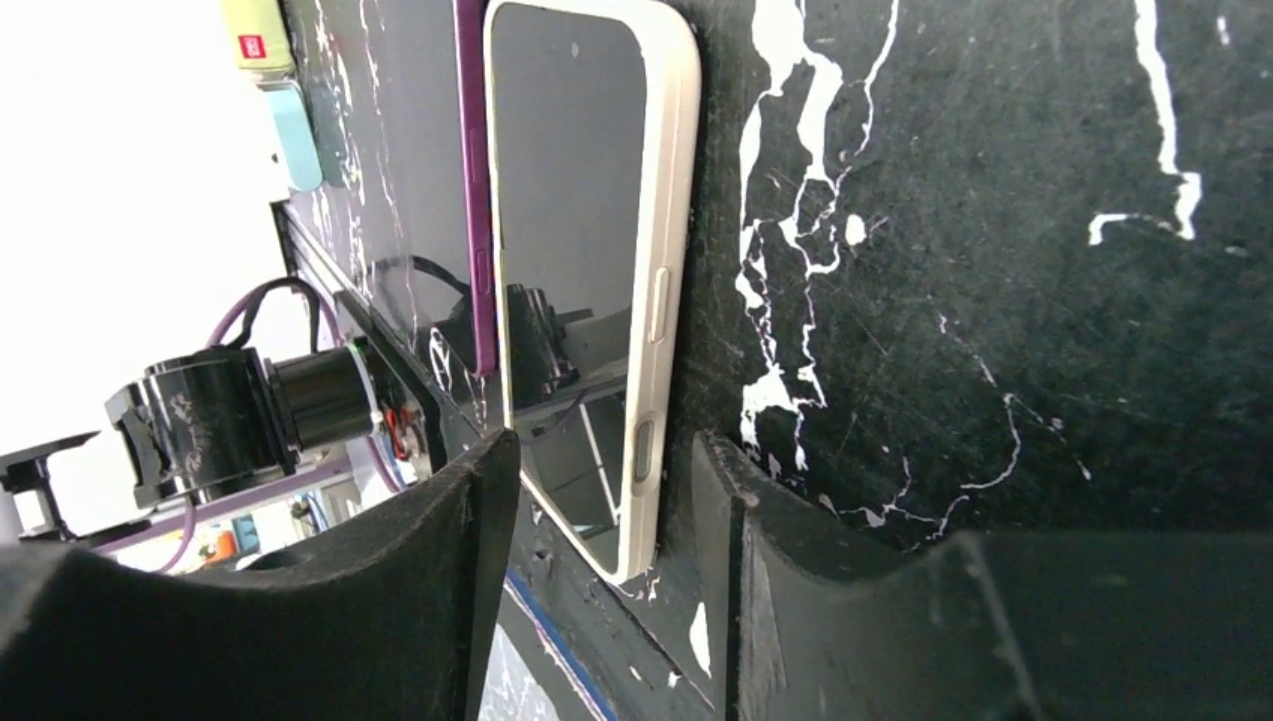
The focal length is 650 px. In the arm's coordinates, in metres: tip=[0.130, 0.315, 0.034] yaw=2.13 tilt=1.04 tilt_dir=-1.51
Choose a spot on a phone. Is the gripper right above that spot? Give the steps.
Phone: pixel (590, 60)
Where the gripper would land: (645, 429)
Error right in the image ~ -0.017 m
Error up in the image ~ 0.080 m
Image right, in the arm's axes = (cos(yaw), sin(yaw)) = (cos(2.13), sin(2.13)) = (-0.531, 0.848)
Image up, in the arm's axes = (-sin(yaw), cos(yaw)) = (-0.848, -0.531)
Move = error right * image right + error up * image up = -0.017 * (-0.531, 0.848) + 0.080 * (-0.848, -0.531) = (-0.059, -0.057) m
New position = tip + move = (0.130, 0.315) + (-0.059, -0.057) = (0.071, 0.258) m
Length of the move = sqrt((-0.059)**2 + (-0.057)**2) = 0.082 m
Lined up (within 0.02 m)? 0.082 >= 0.02, so no
